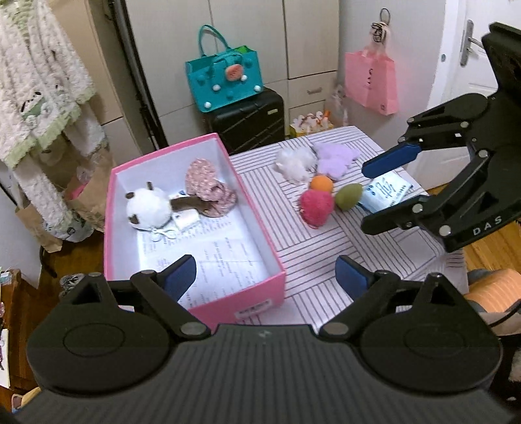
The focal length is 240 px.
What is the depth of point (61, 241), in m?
0.98
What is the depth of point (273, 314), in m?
0.31
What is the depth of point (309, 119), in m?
1.39
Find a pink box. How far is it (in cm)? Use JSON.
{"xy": [196, 309], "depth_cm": 21.6}
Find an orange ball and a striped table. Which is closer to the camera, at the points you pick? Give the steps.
Orange ball: pixel (321, 183), depth ≈ 42.3 cm
Striped table: pixel (313, 261), depth ≈ 36.0 cm
Depths: 36.0 < 42.3
Closer: striped table
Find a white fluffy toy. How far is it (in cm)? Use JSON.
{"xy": [295, 163], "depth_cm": 45.6}
